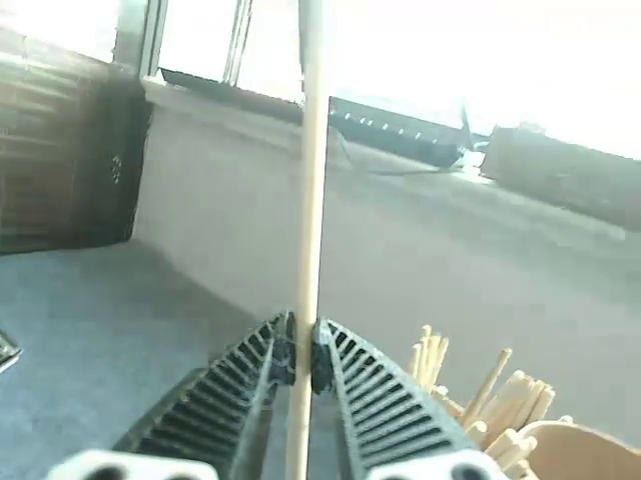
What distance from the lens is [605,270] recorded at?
1.357 feet

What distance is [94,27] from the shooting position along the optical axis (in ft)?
2.082

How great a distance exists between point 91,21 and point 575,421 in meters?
0.772

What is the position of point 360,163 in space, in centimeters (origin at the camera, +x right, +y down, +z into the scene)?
(3.0, -8.4, 48.7)

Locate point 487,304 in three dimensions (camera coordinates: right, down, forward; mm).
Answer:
(164, 67, 478)

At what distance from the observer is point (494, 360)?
18.90 inches

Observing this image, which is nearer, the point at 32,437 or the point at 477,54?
the point at 32,437

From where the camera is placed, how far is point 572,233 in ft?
1.322

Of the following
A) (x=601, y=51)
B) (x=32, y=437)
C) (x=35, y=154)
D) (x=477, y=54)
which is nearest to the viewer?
(x=32, y=437)

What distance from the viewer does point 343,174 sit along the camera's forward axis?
551mm

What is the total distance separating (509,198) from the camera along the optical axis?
425 mm

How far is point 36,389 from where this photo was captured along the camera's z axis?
0.414m

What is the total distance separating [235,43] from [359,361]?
0.788 meters

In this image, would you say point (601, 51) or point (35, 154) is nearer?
point (601, 51)

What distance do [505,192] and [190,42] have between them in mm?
576

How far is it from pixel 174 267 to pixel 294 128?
0.352 m

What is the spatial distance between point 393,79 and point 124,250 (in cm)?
55.3

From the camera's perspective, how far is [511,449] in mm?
189

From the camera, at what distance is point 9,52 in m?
0.563

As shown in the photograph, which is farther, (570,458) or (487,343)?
(487,343)

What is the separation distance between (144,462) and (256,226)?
570 mm

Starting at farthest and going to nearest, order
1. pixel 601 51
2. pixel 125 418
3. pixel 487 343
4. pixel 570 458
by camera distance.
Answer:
1. pixel 601 51
2. pixel 487 343
3. pixel 125 418
4. pixel 570 458

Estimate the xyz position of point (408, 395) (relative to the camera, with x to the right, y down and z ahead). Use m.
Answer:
(0.016, 0.032, 0.093)
